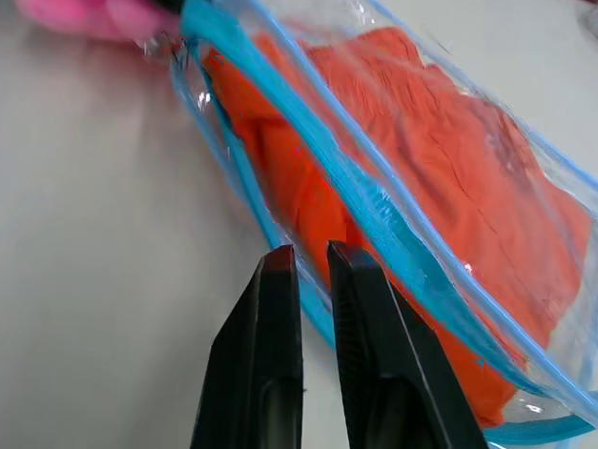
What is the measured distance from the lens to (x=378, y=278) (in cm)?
7.5

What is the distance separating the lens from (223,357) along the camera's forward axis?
63 millimetres

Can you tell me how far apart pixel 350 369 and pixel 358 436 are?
1.1cm

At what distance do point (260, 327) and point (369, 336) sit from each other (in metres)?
0.018

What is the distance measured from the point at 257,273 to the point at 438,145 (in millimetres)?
153

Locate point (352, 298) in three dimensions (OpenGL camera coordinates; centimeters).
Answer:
(1.0, -1.4, -7.0)

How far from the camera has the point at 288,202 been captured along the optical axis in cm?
14.7

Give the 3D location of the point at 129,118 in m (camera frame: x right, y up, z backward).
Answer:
(-0.087, 0.054, -0.190)

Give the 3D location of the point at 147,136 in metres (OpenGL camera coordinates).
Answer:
(-0.077, 0.044, -0.188)

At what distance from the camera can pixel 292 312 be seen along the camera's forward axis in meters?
0.067

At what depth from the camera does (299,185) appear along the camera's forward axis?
14.2cm

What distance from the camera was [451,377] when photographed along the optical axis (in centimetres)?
6.0

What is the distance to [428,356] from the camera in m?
0.062

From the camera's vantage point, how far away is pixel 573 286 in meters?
0.193

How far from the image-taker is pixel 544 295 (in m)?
0.180

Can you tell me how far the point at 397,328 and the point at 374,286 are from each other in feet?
0.033

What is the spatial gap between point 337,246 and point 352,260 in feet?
0.035
